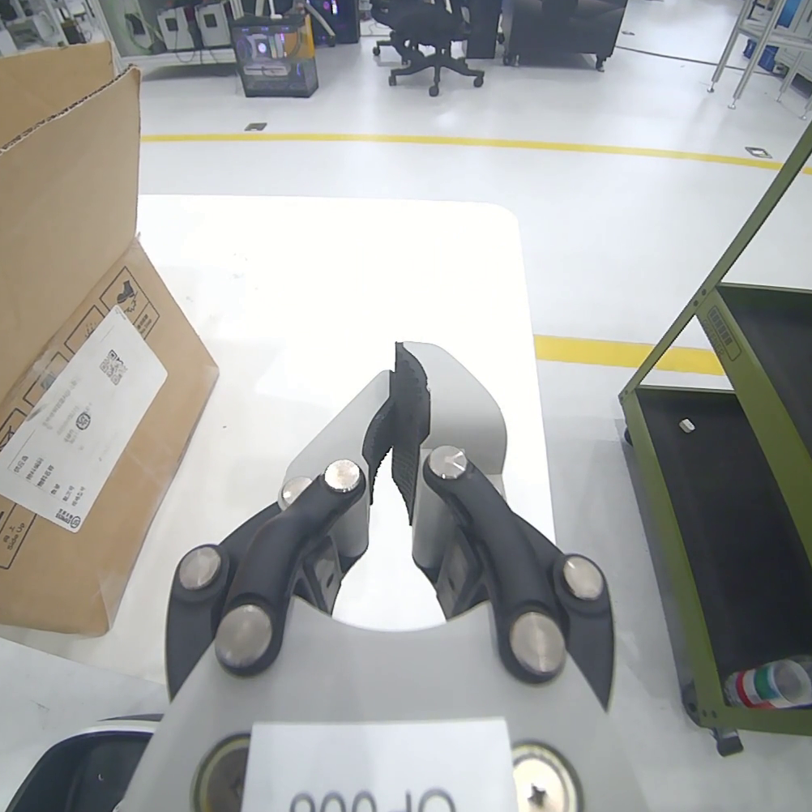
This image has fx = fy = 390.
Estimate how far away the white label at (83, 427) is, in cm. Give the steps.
Real size: about 12.7 cm
Edge pixels: (27, 507), (146, 342)
Apparent size = sqrt((146 - 27)^2 + (507 - 342)^2) = 203 px
Distance from the camera = focal length * real size / apparent size = 390 * 12.7 / 203 = 24.4 cm
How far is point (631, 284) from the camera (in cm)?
138.1
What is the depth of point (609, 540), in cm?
90.9
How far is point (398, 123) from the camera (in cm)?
213.6
